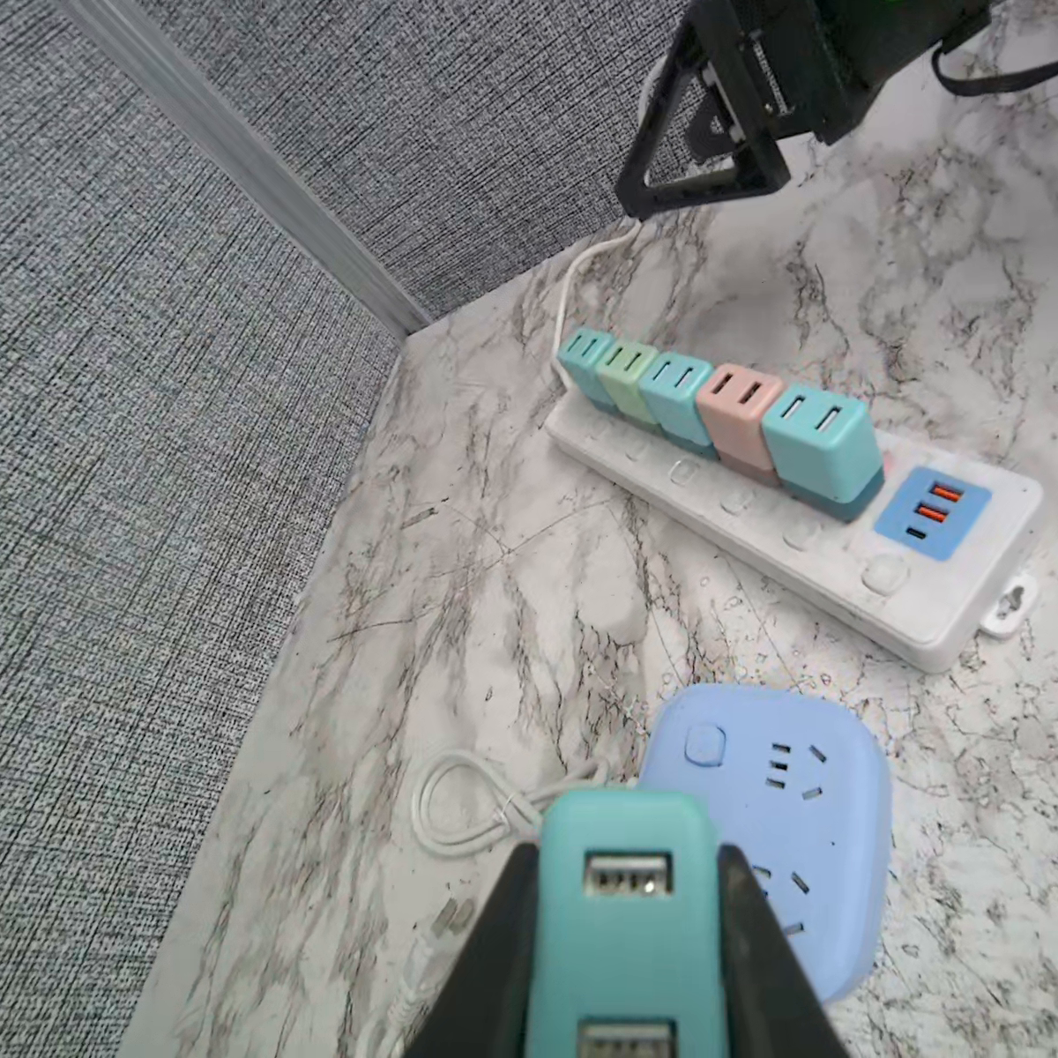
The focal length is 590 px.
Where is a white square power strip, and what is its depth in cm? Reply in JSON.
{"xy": [911, 600], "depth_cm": 22.7}
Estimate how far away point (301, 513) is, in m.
0.602
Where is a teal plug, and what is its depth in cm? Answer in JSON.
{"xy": [629, 994], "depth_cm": 6.4}
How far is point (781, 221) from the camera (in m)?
0.425
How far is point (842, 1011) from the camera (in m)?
0.202
